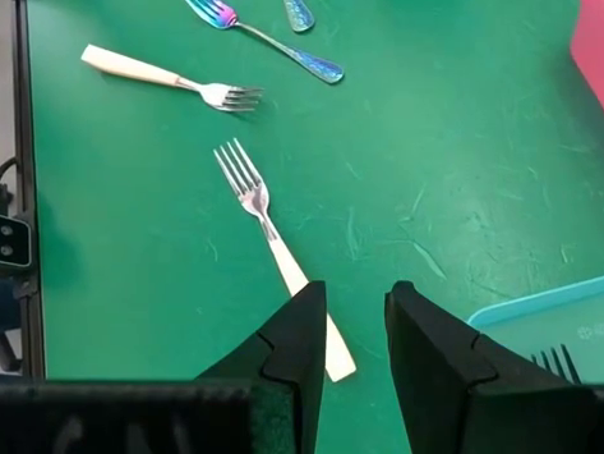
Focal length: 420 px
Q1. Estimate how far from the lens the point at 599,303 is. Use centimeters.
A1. 25.3 cm

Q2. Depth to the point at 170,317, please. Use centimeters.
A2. 32.7 cm

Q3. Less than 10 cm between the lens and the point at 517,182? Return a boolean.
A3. false

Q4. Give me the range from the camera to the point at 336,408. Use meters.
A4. 0.278 m

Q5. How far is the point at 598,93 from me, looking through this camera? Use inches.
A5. 11.3 in

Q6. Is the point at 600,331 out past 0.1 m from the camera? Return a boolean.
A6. true

